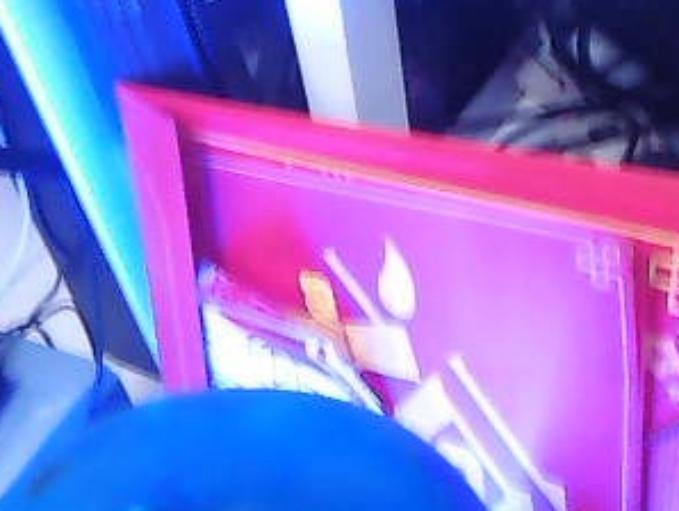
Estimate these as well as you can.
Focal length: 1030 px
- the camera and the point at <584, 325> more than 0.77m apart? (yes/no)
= No.
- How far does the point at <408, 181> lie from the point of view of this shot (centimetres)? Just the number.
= 51.9
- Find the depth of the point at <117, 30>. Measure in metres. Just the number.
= 0.636
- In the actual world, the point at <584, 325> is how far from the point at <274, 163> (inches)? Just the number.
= 7.8
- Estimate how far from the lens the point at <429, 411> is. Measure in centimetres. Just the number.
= 55.6
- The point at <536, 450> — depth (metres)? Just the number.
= 0.515
